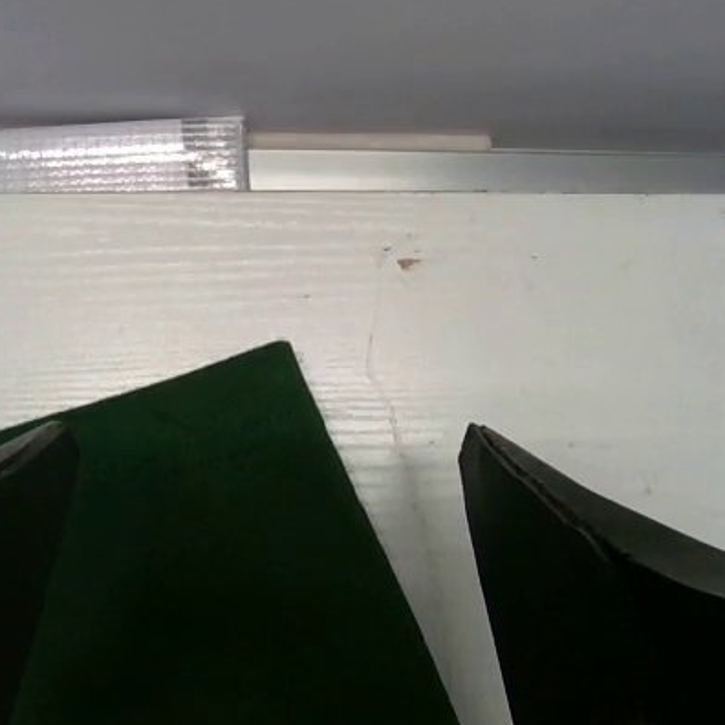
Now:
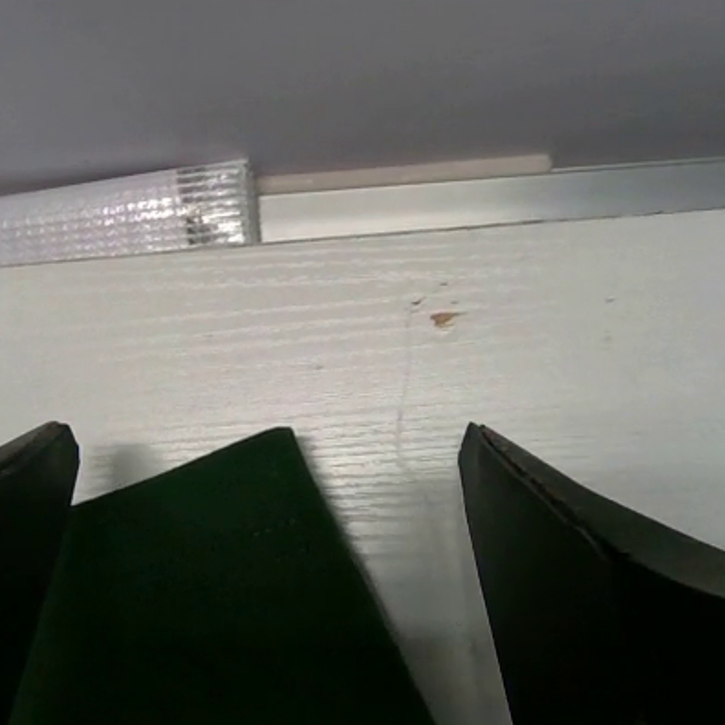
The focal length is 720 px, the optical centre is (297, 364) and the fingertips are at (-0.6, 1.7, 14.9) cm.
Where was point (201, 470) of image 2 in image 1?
[210, 375]
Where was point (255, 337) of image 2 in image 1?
[254, 269]
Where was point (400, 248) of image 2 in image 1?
[374, 203]
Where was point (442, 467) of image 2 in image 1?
[401, 381]
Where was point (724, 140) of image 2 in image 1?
[621, 138]
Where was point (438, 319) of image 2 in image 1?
[403, 263]
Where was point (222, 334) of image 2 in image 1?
[226, 264]
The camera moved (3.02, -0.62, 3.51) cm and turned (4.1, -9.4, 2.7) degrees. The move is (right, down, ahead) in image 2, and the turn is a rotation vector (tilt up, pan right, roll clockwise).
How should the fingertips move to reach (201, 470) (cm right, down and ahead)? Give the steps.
In image 1: (210, 375)
Lens distortion: small
Corrected for the turn = (210, 375) rotated by (-4.1, 9.4, -2.7) degrees = (330, 428)
Shift in x = 330 - 201 = 129 px
Pixels from centre = 330 - 297 = 33 px
Depth = (focal length * move right - pixels from centre * move ahead) / shift = (720 * 3.02 - 33 * 3.51) / 129 = (2174.4 - 115.83) / 129 = 2058.57 / 129 = 16.0 cm
Right of the camera = (x - centre x) * depth / focal length = (201 - 297) * 16.0 / 720 = -2.1 cm
Down from the camera = (y - centre y) * depth / focal length = (470 - 364) * 16.0 / 720 = 2.4 cm
From the fingertips = (right, down, depth) - fingertips = (-2.1, 2.4, 16.0) - (-0.6, 1.7, 14.9) = (-1.5, 0.7, 1.1) cm
Would closing now pinch that exact spot? maybe
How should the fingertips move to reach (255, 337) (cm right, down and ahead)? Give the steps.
In image 1: (254, 269)
Lens distortion: small
Corrected for the turn = (254, 269) rotated by (-4.1, 9.4, -2.7) degrees = (369, 320)
Shift in x = 369 - 255 = 114 px
Pixels from centre = 369 - 297 = 72 px
Depth = (focal length * move right - pixels from centre * move ahead) / shift = (720 * 3.02 - 72 * 3.51) / 114 = (2174.4 - 252.72) / 114 = 1921.68 / 114 = 16.9 cm
Right of the camera = (x - centre x) * depth / focal length = (255 - 297) * 16.9 / 720 = -1.0 cm
Down from the camera = (y - centre y) * depth / focal length = (337 - 364) * 16.9 / 720 = -0.6 cm
From the fingertips = (right, down, depth) - fingertips = (-1.0, -0.6, 16.9) - (-0.6, 1.7, 14.9) = (-0.4, -2.3, 2.0) cm
Would closing now pinch that exact spot? no
